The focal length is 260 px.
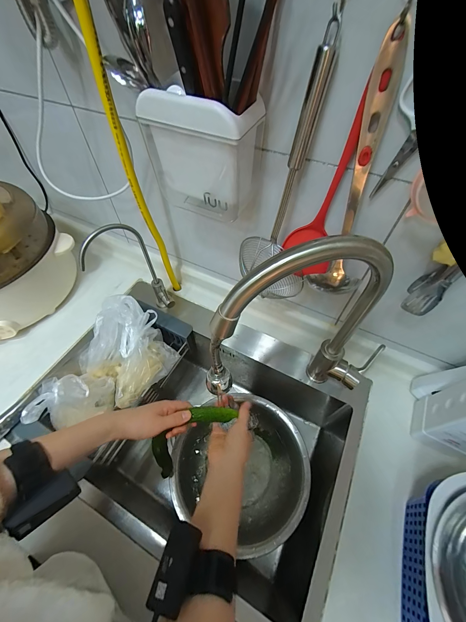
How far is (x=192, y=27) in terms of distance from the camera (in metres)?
0.241

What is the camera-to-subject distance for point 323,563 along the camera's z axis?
39.6cm

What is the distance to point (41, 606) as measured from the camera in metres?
0.221

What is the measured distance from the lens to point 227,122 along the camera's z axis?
0.924 feet

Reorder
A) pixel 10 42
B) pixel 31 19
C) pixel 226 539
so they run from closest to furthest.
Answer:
pixel 226 539
pixel 31 19
pixel 10 42

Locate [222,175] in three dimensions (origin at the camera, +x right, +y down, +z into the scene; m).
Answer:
(-0.014, -0.181, 0.340)

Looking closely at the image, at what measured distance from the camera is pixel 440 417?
42.5 cm

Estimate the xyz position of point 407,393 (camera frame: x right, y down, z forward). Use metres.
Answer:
(0.363, 0.173, 0.534)

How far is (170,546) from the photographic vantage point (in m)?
0.276

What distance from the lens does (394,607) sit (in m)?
0.373

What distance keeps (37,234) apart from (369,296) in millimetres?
724

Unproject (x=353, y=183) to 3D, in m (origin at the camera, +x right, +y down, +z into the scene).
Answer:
(0.153, -0.162, 0.326)

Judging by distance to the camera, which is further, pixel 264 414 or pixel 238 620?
pixel 264 414

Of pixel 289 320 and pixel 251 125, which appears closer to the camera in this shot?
pixel 251 125

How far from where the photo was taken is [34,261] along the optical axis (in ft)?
1.827

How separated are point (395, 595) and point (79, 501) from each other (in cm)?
51.1

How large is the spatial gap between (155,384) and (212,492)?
0.919 feet

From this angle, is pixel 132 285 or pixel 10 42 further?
pixel 132 285

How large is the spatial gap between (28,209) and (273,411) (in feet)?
2.408

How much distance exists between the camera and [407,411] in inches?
20.51

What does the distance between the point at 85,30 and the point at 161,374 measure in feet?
2.050

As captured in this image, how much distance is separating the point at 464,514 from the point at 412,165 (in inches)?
17.20

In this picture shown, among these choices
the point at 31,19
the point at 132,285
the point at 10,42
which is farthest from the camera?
the point at 132,285
